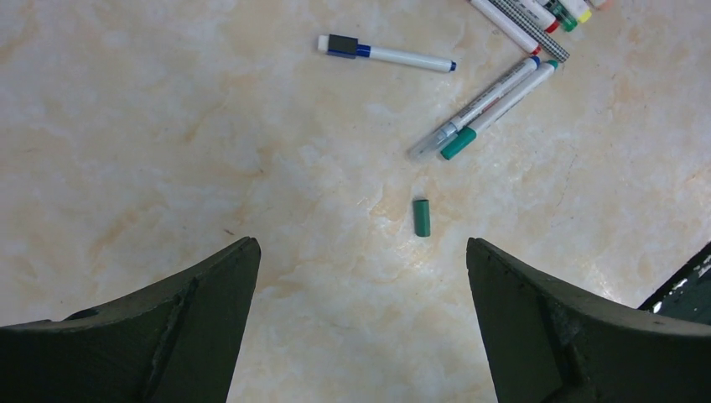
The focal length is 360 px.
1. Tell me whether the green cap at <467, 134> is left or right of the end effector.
right
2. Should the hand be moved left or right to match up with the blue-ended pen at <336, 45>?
left
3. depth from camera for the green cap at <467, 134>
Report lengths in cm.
29.6
